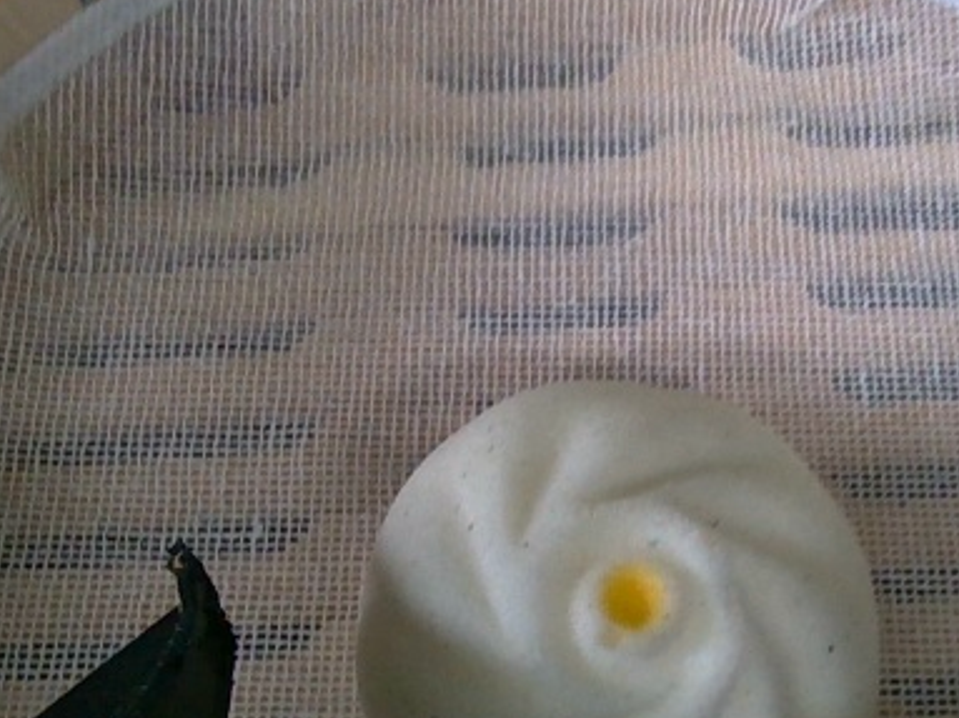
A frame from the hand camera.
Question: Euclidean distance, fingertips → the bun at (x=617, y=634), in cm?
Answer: Around 1.4 cm to the bun at (x=617, y=634).

